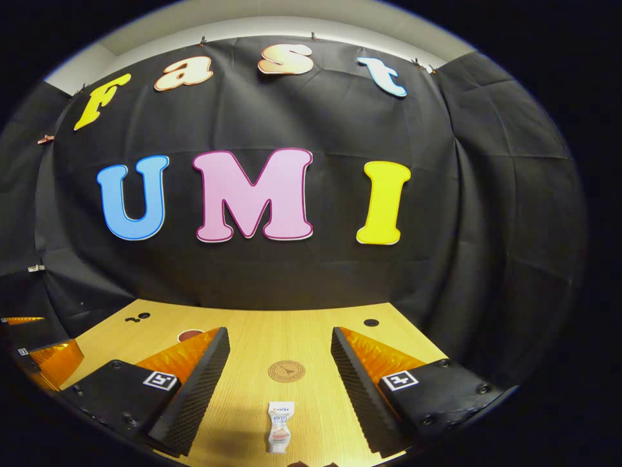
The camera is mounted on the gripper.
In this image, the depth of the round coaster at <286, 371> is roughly 395mm.
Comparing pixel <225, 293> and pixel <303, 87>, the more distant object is pixel <225, 293>.
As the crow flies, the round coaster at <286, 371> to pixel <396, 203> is 648mm.
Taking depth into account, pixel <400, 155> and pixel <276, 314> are 775mm apart.
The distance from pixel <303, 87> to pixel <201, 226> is 623mm.
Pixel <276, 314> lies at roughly 695mm from the camera.
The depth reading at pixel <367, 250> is 701mm.
